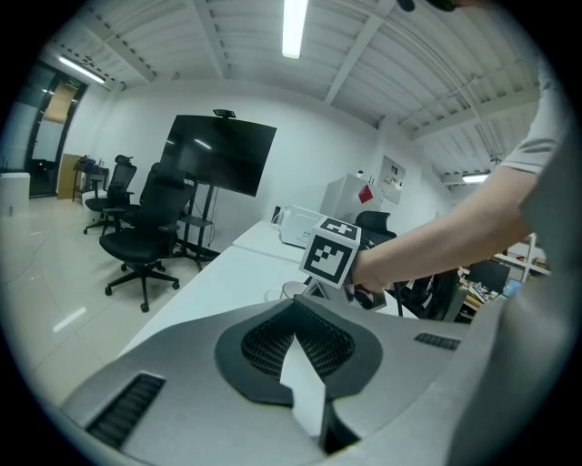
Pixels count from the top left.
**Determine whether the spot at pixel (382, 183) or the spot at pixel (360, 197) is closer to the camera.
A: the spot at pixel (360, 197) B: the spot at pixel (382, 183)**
A: the spot at pixel (360, 197)

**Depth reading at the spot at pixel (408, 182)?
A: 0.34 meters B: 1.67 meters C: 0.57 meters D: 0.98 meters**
B: 1.67 meters

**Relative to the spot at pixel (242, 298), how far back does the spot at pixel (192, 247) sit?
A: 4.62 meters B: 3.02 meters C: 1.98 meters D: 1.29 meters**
D: 1.29 meters

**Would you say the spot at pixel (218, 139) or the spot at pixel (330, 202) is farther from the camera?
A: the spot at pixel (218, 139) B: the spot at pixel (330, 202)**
B: the spot at pixel (330, 202)

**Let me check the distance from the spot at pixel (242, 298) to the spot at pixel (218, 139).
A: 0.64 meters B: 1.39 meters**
B: 1.39 meters

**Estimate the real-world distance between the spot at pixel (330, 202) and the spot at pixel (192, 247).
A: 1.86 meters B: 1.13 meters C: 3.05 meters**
A: 1.86 meters

